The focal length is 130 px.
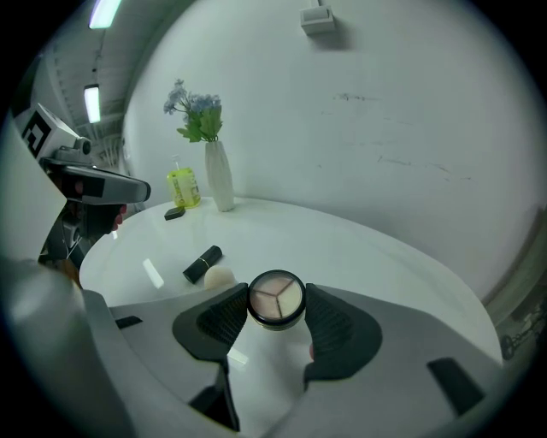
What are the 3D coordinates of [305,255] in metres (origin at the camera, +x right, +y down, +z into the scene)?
(0.050, 0.061, 0.227)

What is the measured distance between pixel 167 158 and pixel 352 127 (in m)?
1.100

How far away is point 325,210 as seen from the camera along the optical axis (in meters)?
0.392

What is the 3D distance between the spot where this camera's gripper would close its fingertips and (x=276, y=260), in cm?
11.3

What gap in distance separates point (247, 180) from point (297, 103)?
1.019 feet

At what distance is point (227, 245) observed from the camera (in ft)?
0.839

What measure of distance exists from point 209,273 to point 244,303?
6.4 cm

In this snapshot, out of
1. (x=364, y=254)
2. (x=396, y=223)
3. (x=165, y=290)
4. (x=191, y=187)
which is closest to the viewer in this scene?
(x=165, y=290)

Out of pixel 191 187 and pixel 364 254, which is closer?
pixel 364 254

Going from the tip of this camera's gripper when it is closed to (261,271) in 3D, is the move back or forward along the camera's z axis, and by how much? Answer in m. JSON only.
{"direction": "forward", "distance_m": 0.092}

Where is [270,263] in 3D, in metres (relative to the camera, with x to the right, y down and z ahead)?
(-0.013, 0.070, 0.214)

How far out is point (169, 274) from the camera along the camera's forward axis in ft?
0.609

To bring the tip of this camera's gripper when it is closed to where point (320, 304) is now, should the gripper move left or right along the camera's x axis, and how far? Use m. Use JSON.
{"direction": "right", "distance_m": 0.034}

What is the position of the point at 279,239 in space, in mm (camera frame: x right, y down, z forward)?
(2, 38, 269)

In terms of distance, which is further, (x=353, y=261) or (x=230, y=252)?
(x=230, y=252)

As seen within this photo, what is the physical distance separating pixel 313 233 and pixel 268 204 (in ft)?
0.668

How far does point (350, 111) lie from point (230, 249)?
43.3cm

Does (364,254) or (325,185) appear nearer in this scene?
(364,254)

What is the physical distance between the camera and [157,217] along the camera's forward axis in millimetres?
401

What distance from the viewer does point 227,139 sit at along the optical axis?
1.436ft

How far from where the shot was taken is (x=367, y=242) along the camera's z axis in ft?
0.799

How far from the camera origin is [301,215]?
0.363 metres

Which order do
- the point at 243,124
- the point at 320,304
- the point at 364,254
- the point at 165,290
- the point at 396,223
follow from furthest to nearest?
the point at 243,124 → the point at 396,223 → the point at 364,254 → the point at 165,290 → the point at 320,304

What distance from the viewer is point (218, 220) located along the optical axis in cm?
35.5

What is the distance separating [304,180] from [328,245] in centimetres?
22.4

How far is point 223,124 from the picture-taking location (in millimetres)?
411

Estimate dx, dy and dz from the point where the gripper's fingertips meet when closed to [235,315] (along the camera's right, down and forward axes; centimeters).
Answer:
(-2.3, 1.2, -3.0)
